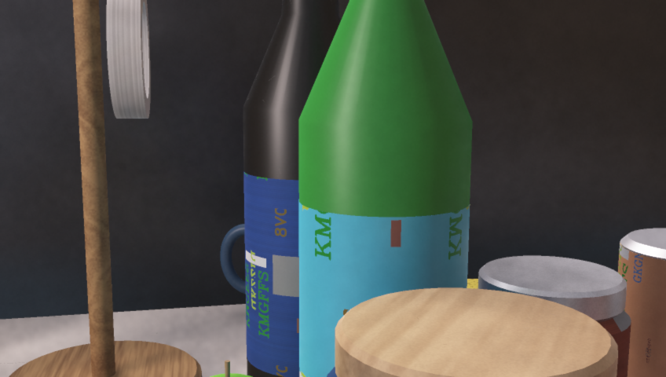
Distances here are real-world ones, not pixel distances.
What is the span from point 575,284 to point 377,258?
0.346ft

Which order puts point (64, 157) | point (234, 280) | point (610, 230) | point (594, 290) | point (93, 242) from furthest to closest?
point (610, 230), point (64, 157), point (234, 280), point (93, 242), point (594, 290)

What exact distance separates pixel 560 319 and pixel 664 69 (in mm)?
725

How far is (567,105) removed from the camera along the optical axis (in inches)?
33.14

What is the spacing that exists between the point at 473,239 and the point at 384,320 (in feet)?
2.08

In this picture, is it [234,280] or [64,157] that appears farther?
[64,157]

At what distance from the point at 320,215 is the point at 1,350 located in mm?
360

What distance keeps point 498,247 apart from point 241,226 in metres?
0.35

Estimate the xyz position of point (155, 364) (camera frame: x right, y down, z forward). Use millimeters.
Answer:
(-118, 116, 498)

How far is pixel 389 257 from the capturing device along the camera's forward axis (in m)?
0.30

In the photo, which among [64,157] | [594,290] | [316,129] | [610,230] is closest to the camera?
[316,129]

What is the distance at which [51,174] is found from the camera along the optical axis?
28.98 inches

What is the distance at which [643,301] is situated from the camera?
424 mm

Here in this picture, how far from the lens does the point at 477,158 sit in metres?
0.83

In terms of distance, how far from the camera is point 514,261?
1.272 ft

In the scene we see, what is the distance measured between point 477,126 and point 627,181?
0.20 m

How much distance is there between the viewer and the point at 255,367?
1.404ft

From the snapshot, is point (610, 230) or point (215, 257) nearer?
point (215, 257)

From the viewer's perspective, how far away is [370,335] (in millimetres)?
214

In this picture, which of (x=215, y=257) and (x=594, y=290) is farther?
(x=215, y=257)

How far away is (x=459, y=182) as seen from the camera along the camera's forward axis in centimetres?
31.3

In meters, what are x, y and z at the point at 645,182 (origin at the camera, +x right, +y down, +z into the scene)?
(0.364, -0.007, 0.879)

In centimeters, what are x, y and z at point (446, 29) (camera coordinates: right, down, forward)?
(12.0, -16.9, 79.8)
